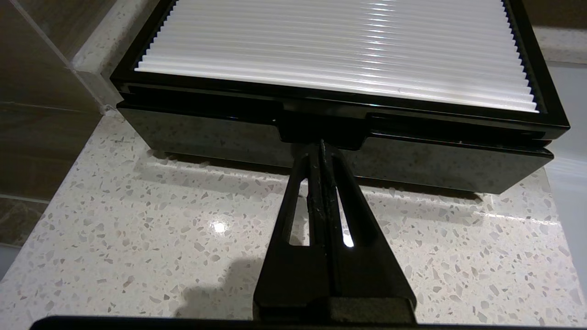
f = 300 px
[request] If I'm looking through this camera, how far away is the white ribbed top panel located at (339, 43)?
(a) 32.1 centimeters
(b) 15.8 centimeters
(c) 7.7 centimeters
(d) 3.8 centimeters
[reply] (b)
[request] Is the camera more than 9 centimeters away from the spot at (189, 285)?
(a) Yes
(b) No
[reply] (a)
[request] Tell me the distance between the camera and the spot at (539, 270).
(a) 16.5 centimeters
(b) 3.9 centimeters
(c) 8.0 centimeters
[reply] (a)
[request] farther from camera: the spot at (495, 189) or the spot at (137, 171)?
(a) the spot at (495, 189)
(b) the spot at (137, 171)
[reply] (b)
[request] distance from camera to the spot at (377, 171)?
(a) 17.1 centimeters
(b) 33.0 centimeters
[reply] (a)
